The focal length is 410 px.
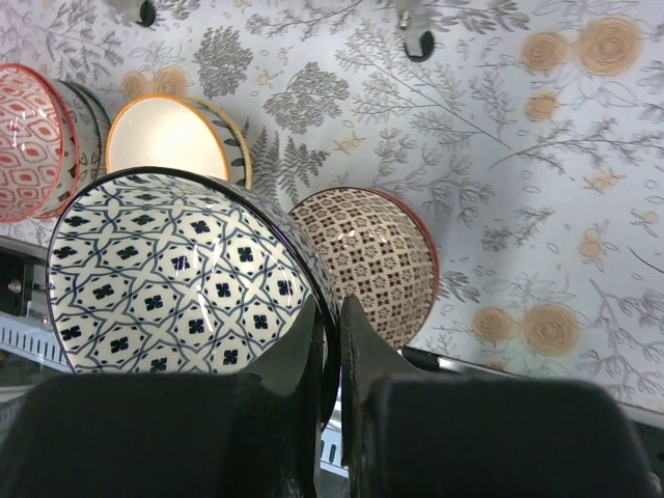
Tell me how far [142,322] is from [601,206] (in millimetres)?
300

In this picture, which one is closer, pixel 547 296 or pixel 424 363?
pixel 547 296

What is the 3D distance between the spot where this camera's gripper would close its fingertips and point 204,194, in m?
0.064

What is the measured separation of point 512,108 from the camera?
0.972 feet

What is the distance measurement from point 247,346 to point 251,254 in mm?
44

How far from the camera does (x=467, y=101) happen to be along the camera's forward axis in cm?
30.5

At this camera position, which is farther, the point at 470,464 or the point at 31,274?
the point at 31,274

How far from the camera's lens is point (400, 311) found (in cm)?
24.1

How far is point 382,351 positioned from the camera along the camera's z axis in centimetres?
9.3

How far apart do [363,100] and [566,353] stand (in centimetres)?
24.9

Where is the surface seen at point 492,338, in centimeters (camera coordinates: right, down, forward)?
(12.1, 6.6, 31.3)

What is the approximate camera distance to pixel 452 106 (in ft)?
1.010

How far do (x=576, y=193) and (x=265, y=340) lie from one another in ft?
0.797

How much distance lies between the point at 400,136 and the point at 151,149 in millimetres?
201

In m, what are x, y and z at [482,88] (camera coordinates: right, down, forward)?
(0.110, -0.123, 0.301)

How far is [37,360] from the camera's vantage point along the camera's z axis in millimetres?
453

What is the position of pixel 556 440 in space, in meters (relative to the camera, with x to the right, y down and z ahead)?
(0.017, 0.014, 0.031)

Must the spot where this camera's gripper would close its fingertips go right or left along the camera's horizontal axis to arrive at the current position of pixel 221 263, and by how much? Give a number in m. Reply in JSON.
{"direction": "left", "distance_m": 0.052}

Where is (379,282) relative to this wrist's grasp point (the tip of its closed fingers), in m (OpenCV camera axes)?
(0.026, -0.002, 0.085)

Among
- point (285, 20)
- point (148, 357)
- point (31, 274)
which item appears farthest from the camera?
point (31, 274)

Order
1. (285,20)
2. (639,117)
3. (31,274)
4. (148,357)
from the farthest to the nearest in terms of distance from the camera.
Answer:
(31,274), (285,20), (639,117), (148,357)

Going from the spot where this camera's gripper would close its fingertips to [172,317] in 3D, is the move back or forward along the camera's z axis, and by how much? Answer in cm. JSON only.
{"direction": "forward", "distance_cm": 3.7}

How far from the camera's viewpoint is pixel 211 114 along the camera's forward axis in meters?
0.290

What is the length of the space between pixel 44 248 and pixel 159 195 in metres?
0.381

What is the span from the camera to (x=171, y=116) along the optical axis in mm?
298

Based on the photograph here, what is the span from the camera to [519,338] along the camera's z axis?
307 mm
